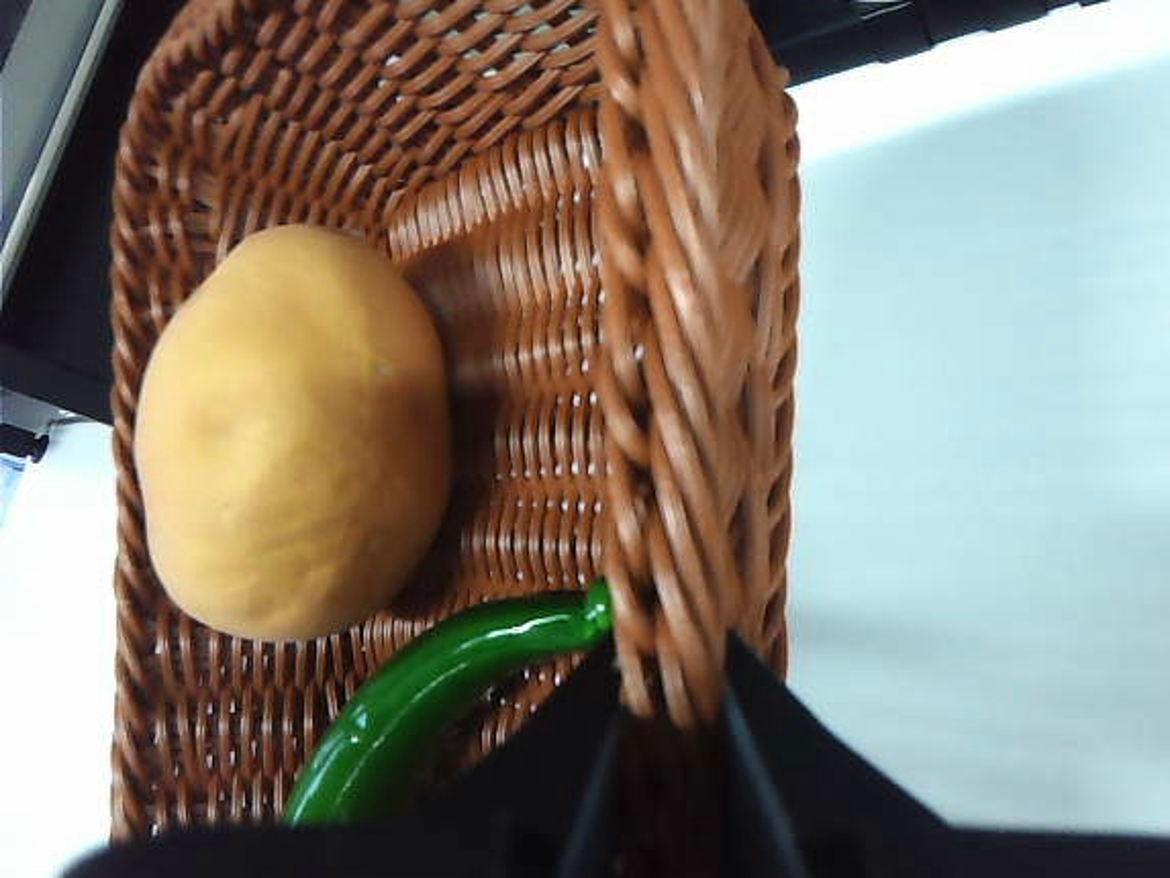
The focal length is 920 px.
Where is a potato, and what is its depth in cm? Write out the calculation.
Pixel: (297, 454)
Edge pixels: (282, 227), (301, 639)
Size in the image = √((301 - 282)² + (639 - 227)²) = 412 px
Actual size ≈ 8.9 cm
Distance from the camera = focal length × actual size / size in the image = 920 × 8.9 / 412 = 19.9 cm
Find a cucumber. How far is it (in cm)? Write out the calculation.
Pixel: (419, 701)
Edge pixels: (403, 650), (460, 721)
Size in the image = √((460 - 403)² + (721 - 650)²) = 91 px
Actual size ≈ 1.8 cm
Distance from the camera = focal length × actual size / size in the image = 920 × 1.8 / 91 = 18.2 cm
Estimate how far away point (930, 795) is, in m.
0.284
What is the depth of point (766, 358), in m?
0.129
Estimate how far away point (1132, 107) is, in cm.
31.7
